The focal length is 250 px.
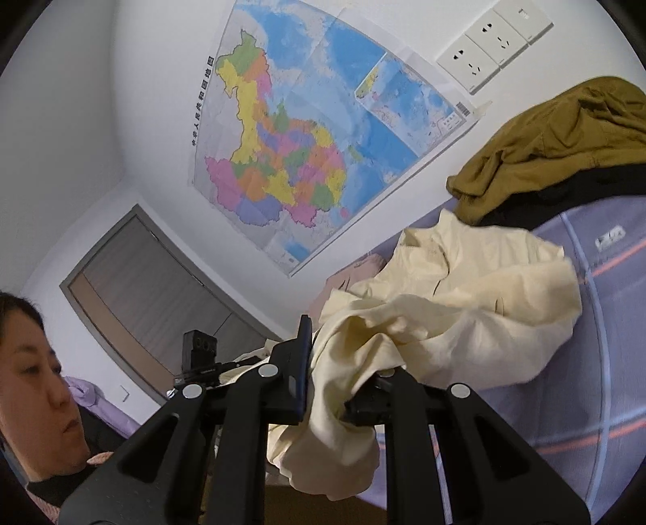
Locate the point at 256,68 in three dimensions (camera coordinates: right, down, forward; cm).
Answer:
(-14.9, -44.3, 42.8)

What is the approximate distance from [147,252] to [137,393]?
96.9 centimetres

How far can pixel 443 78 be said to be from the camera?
0.930 ft

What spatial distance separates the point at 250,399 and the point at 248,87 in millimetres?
644

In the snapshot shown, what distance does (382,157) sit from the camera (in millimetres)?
464

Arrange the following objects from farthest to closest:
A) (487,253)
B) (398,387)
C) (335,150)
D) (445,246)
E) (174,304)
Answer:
(174,304), (335,150), (445,246), (487,253), (398,387)

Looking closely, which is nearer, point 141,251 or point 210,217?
point 210,217

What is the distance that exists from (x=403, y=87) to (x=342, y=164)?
231mm

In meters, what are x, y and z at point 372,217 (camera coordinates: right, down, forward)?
(0.124, -0.105, 0.589)

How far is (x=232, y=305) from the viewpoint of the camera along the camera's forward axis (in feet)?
5.14

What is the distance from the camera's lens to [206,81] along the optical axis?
51.0 centimetres

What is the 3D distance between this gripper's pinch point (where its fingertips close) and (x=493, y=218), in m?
0.31

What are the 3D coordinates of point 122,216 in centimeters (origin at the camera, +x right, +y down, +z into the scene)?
(-149.2, -33.0, 138.5)

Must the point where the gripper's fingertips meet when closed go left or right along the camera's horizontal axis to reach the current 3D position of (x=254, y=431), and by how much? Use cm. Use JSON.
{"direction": "left", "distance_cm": 1.9}

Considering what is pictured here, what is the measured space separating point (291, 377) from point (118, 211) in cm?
206.8

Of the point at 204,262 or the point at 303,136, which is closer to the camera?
the point at 303,136

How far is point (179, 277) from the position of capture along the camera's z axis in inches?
58.30

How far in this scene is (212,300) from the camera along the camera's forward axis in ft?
5.03

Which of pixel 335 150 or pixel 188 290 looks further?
pixel 188 290

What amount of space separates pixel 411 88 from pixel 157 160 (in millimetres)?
1178

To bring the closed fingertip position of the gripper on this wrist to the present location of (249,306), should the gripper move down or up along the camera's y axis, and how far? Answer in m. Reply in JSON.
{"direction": "down", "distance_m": 0.272}

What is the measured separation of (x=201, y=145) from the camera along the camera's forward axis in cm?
72.3

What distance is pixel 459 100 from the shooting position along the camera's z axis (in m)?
0.30

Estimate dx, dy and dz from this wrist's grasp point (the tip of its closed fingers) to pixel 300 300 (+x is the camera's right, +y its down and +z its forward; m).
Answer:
(-0.098, 0.145, 0.995)

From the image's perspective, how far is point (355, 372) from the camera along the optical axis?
81 millimetres

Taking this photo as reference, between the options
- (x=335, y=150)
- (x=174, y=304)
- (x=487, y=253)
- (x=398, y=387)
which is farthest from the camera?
(x=174, y=304)

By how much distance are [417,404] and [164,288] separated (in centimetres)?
173.4
